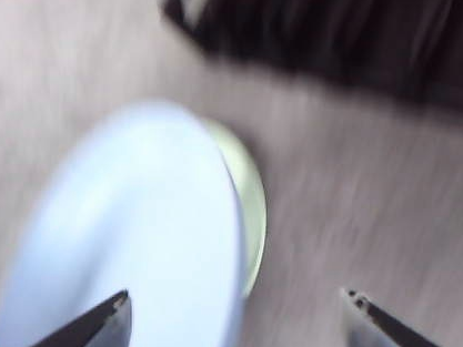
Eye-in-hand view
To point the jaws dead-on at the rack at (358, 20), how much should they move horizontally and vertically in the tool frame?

right: 86 millimetres and up: 66 millimetres

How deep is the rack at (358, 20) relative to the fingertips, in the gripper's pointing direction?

approximately 307 millimetres

